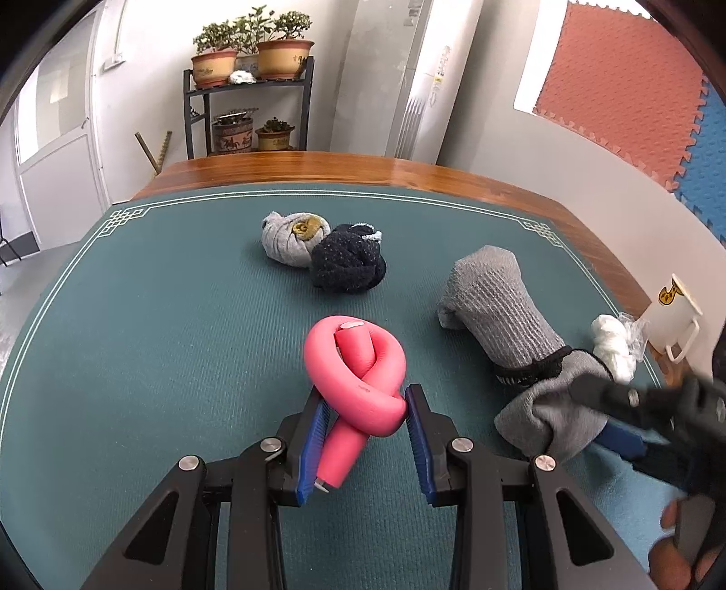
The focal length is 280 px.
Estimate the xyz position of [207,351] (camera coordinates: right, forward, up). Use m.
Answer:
(-0.102, 0.158, -0.021)

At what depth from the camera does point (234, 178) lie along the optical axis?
34.7cm

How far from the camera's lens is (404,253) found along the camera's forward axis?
259mm

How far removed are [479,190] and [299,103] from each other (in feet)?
4.042

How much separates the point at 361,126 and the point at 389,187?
0.917m

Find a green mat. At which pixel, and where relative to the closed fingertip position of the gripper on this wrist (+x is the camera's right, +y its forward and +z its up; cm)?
[159, 318], offset (-15.4, 3.6, 3.5)

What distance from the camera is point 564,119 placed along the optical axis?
51.6cm

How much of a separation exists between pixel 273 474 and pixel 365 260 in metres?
0.140

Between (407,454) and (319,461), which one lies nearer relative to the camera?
(319,461)

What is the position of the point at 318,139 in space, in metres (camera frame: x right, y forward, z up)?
(-0.263, 1.285, 0.978)

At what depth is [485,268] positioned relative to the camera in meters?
0.166

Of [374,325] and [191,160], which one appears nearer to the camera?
[374,325]

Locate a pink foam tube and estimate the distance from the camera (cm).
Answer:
(356, 363), 11.5 cm

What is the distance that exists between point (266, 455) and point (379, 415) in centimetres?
4.3

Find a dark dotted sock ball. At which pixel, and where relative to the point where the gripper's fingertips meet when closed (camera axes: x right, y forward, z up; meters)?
[350,266], offset (-0.011, 0.047, 0.068)

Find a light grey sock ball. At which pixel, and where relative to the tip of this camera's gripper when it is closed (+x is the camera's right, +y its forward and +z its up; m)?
(291,243), offset (-0.058, 0.072, 0.092)

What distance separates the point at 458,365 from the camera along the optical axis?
0.591 feet

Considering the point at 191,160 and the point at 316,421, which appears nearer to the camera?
the point at 316,421

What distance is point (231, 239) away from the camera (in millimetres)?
240

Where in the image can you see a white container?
(674, 313)

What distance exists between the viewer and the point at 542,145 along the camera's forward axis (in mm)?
627

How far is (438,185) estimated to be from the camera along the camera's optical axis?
42.2cm
